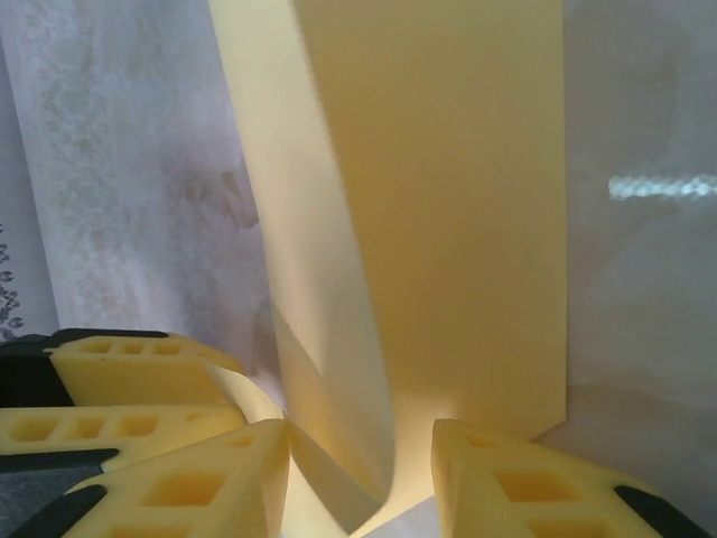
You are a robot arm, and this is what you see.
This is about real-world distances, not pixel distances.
| point 489,140 ↔ point 457,404 distance | 5 cm |
| point 50,360 ↔ point 466,122 distance | 14 cm |
| point 509,352 ↔ point 457,25 distance | 5 cm |
| point 509,352 distance to camera | 8 cm |
| depth reading for point 457,404 | 8 cm |
| distance from camera to point 578,30 | 7 cm |
| point 457,25 depth (from camera) | 6 cm |
| camera-to-point 489,140 distance | 7 cm |
